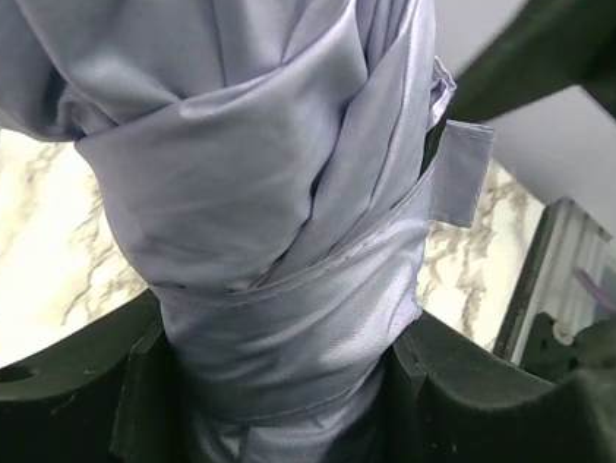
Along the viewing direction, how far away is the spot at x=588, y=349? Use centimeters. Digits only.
53.4
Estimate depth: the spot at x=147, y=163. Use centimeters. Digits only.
7.0
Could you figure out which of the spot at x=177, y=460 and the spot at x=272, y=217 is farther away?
spot at x=177, y=460
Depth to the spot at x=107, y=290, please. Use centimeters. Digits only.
45.3
